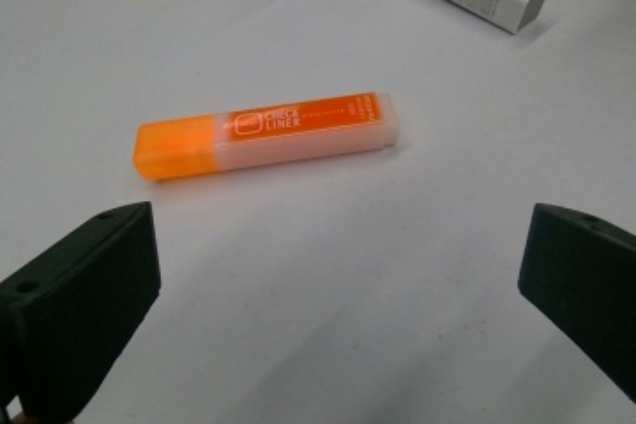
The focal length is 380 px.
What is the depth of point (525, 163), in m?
0.16
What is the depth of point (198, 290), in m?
0.15
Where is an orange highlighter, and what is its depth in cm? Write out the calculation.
Pixel: (338, 126)
Opposite edges: (135, 153), (394, 118)
Size in the image = √((394 − 135)² + (153 − 118)²) = 261 px
Real size ≈ 11.5 cm
Distance from the camera = focal length × real size / size in the image = 380 × 11.5 / 261 = 16.7 cm
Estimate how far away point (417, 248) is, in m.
0.15
